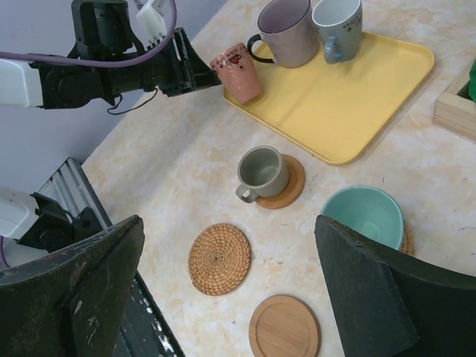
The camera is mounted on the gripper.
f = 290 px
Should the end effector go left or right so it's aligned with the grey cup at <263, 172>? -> right
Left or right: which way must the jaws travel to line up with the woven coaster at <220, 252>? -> left
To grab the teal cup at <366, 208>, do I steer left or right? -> right
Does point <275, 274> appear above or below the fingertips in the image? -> below
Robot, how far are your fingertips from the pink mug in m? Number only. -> 0.392
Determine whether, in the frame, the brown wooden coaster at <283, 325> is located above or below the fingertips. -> below
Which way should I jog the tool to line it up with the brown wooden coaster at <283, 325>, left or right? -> right
